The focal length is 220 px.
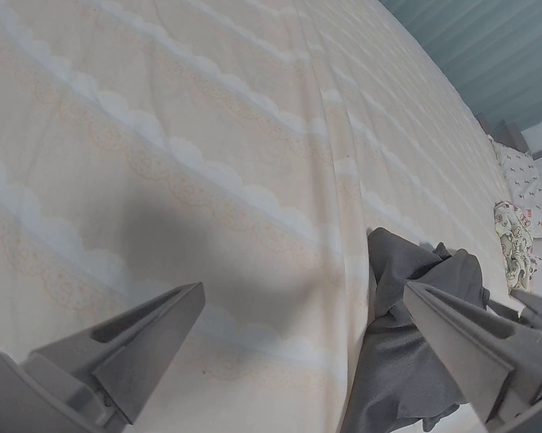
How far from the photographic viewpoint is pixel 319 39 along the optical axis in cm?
23.0

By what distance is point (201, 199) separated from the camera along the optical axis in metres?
0.13

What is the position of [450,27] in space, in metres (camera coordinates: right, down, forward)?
(1.043, -1.094, 0.725)

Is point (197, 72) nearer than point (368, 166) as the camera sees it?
Yes

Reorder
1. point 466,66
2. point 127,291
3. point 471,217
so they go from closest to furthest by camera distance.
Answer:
1. point 127,291
2. point 471,217
3. point 466,66

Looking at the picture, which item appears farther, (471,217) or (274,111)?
(471,217)

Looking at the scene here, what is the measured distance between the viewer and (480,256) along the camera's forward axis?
0.33m

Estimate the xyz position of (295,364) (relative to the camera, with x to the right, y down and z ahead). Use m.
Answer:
(0.013, 0.093, 0.126)

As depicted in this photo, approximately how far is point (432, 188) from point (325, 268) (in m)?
0.25

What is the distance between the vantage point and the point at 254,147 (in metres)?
0.15

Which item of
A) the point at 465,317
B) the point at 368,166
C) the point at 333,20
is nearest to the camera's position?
the point at 465,317

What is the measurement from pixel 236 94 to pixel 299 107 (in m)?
0.06

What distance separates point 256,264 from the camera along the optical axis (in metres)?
0.13

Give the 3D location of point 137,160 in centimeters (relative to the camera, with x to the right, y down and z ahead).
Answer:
(-7.7, -2.9, 11.4)

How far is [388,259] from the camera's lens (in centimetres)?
16.2

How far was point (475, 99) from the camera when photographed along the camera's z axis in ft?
3.43

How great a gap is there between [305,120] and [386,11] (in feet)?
3.33

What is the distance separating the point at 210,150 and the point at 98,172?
0.07 meters

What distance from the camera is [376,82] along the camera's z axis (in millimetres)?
281

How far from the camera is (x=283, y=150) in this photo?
0.16 meters

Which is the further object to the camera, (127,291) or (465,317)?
(127,291)

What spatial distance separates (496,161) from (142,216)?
1.61m

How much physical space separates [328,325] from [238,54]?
23.2 centimetres
